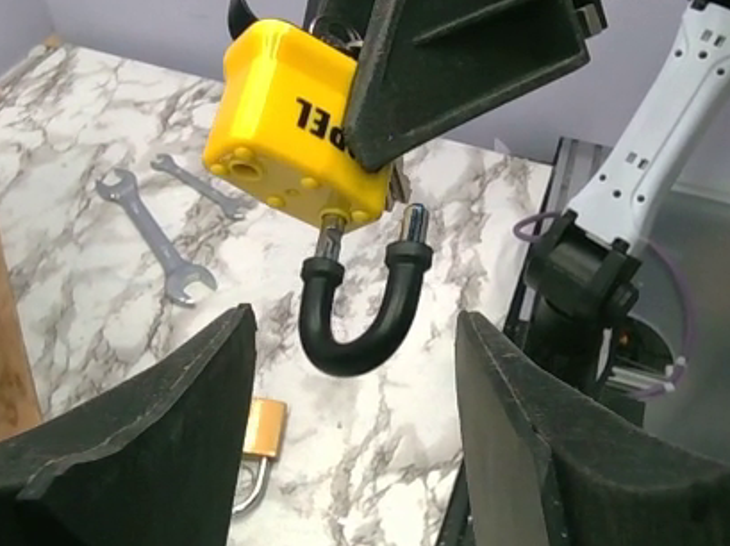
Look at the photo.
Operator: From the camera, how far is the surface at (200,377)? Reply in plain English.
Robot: From the viewpoint of this photo, the surface at (200,377) is 4.1 in away.
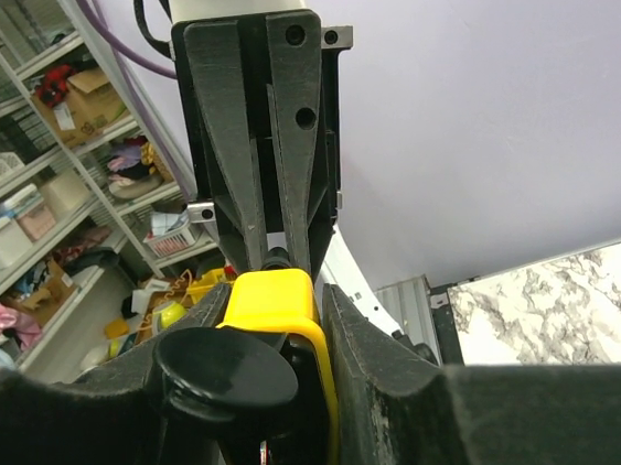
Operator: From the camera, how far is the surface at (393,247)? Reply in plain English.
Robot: From the viewpoint of this photo, the surface at (393,247) is 31.5 in away.
